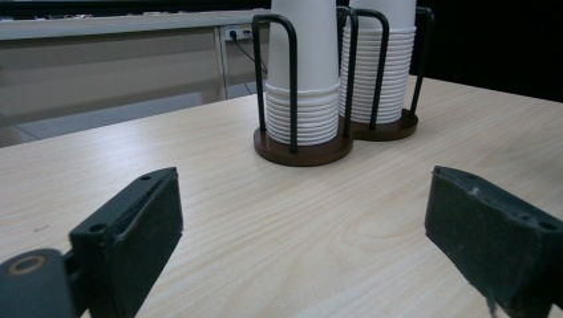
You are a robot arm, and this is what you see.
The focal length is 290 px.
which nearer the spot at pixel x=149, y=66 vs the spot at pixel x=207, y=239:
The spot at pixel x=207, y=239
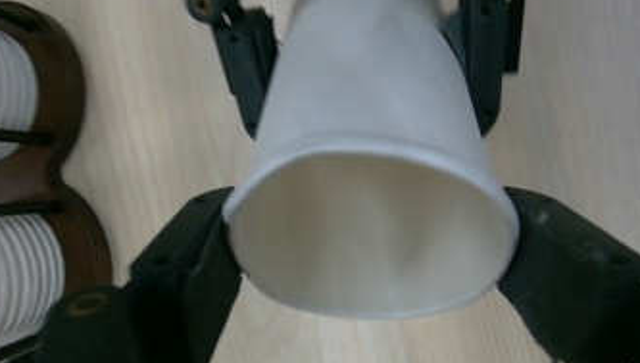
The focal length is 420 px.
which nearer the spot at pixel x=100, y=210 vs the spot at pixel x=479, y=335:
The spot at pixel x=479, y=335
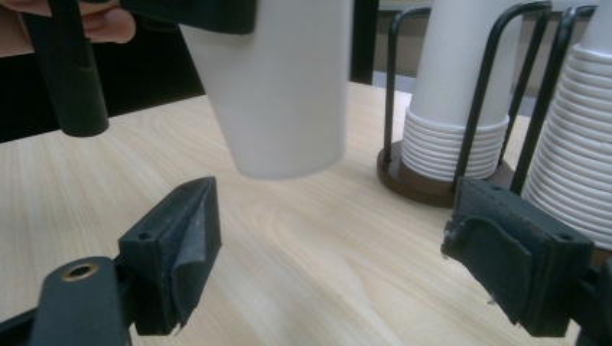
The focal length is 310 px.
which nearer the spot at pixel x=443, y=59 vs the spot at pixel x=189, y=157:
The spot at pixel x=443, y=59
